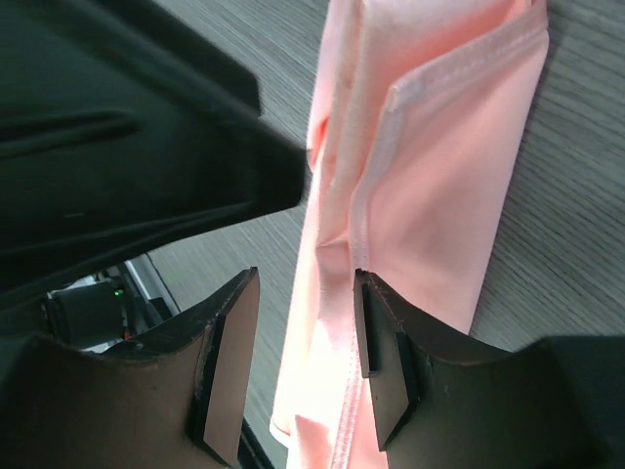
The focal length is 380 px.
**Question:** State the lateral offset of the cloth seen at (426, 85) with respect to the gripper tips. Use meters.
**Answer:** It's 0.040 meters right.

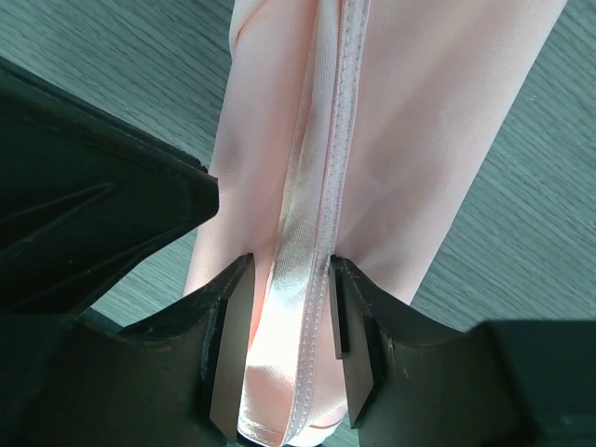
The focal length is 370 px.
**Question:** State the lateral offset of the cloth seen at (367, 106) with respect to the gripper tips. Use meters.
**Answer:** It's 0.025 meters right.

